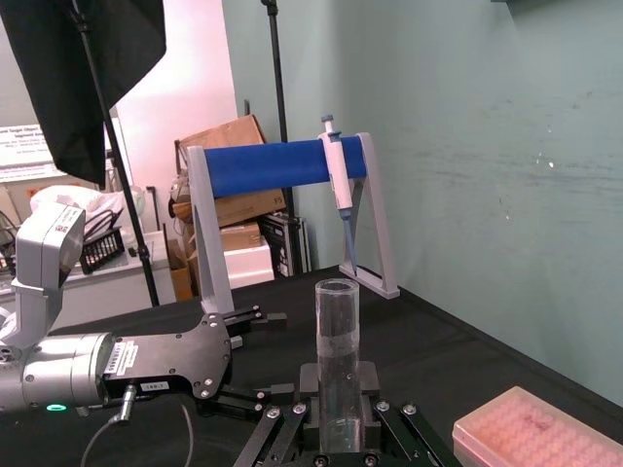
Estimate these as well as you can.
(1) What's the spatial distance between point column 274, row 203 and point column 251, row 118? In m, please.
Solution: 0.409
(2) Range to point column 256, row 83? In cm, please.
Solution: 209.8
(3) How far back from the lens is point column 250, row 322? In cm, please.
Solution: 35.8
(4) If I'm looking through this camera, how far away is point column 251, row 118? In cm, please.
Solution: 173.4
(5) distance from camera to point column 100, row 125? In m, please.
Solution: 1.060
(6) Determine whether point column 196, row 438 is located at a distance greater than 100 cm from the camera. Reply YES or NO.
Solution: NO.
